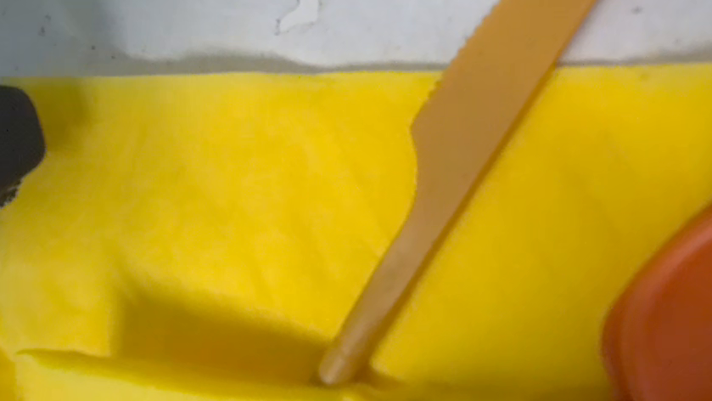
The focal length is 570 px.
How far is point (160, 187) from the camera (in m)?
0.122
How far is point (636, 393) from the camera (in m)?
0.077
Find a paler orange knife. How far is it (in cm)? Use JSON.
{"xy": [472, 110], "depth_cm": 9.3}
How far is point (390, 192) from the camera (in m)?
0.099
